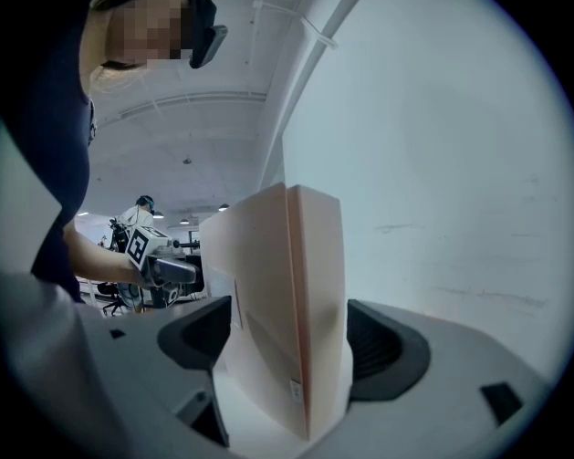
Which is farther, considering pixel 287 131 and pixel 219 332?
pixel 287 131

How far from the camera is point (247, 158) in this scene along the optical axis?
386.9 centimetres

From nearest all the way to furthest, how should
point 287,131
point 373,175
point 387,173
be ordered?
point 387,173 < point 373,175 < point 287,131

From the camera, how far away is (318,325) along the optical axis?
0.075 m

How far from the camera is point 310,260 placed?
0.073 meters

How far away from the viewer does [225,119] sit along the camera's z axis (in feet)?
7.728

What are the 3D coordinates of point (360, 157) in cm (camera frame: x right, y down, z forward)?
(27.3, -27.1, 44.8)

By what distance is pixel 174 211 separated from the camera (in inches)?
247.79

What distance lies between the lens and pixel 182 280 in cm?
17.9

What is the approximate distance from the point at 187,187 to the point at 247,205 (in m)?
6.463

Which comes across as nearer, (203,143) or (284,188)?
(284,188)

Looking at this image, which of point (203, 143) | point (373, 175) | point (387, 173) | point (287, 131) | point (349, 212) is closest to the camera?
point (387, 173)

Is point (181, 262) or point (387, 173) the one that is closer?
point (181, 262)

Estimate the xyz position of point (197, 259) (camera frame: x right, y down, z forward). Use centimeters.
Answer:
(-19.8, 6.6, 26.9)

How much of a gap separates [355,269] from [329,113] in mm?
764

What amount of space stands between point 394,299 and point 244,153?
438.7 cm

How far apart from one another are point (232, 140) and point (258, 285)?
156.55 inches

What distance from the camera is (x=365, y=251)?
1.499ft

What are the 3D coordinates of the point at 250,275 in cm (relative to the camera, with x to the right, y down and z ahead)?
(-2.6, 3.3, 9.3)

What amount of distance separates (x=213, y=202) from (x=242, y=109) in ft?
15.837

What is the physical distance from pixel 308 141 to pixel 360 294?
0.921 m

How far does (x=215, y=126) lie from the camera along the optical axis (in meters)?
2.465

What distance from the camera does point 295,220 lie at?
7.1 cm
